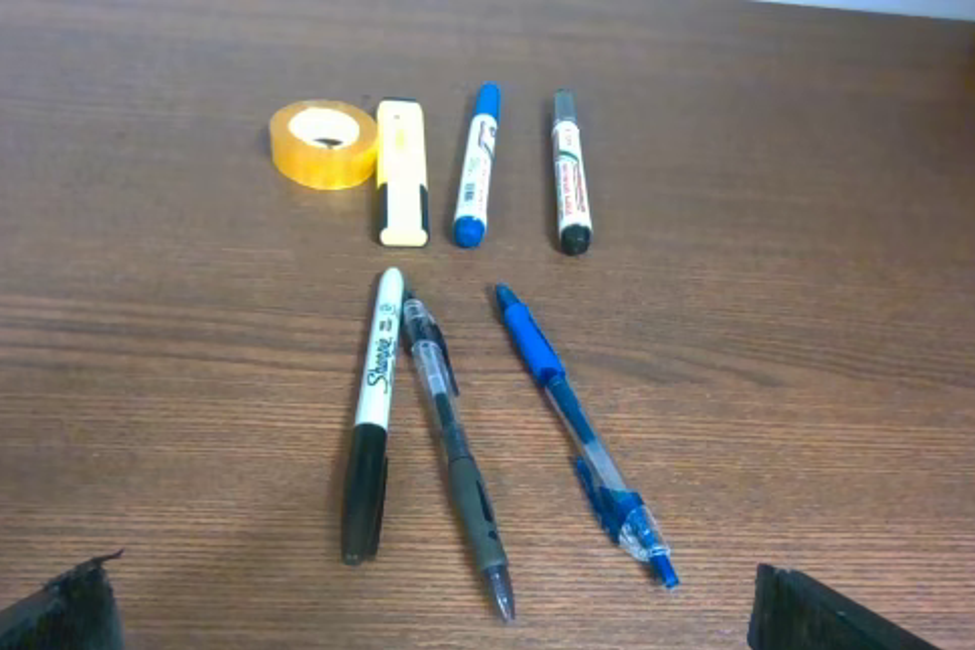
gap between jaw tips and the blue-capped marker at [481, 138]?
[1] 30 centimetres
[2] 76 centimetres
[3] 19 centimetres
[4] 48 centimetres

[1]

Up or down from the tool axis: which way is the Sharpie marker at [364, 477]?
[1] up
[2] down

[2]

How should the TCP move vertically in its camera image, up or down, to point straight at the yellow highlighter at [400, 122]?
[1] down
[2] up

[2]

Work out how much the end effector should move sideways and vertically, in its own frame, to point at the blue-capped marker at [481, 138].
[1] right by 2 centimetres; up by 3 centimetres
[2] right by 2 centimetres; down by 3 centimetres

[1]

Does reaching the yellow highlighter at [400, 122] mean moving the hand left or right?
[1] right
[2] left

[2]

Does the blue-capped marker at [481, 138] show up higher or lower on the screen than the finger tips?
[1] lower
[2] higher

[2]

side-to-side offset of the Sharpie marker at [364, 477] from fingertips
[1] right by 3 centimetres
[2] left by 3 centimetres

[2]

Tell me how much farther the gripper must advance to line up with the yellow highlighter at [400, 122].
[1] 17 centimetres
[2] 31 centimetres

[2]

